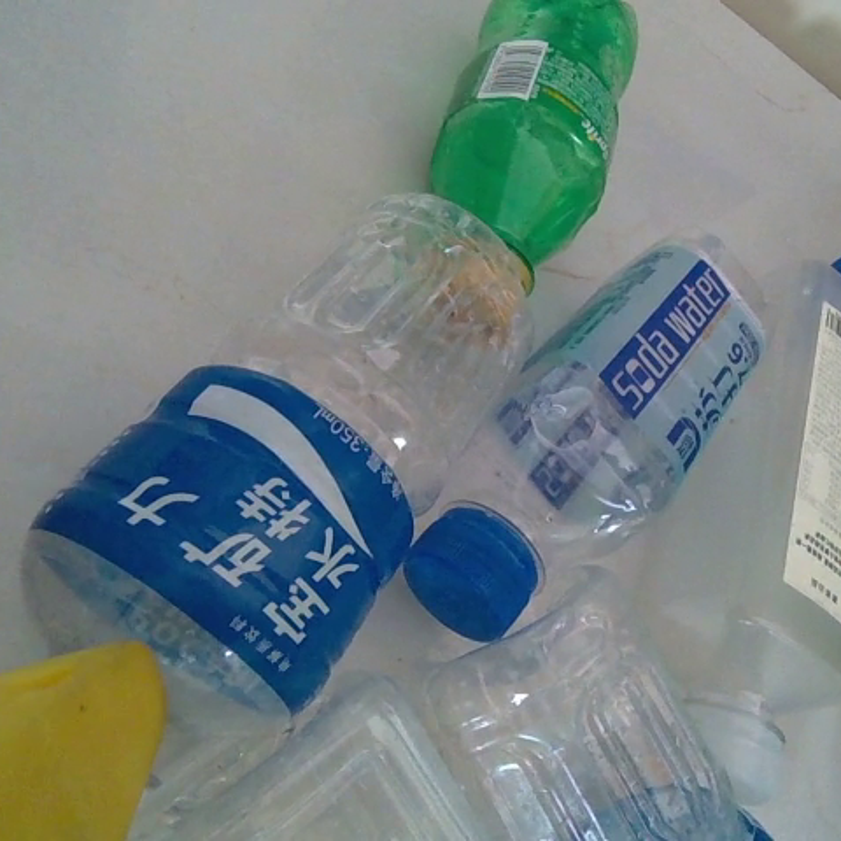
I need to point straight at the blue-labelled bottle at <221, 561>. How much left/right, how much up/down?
Left by 1.8 in, then up by 0.0 in

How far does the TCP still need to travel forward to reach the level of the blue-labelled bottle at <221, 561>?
~0.9 in

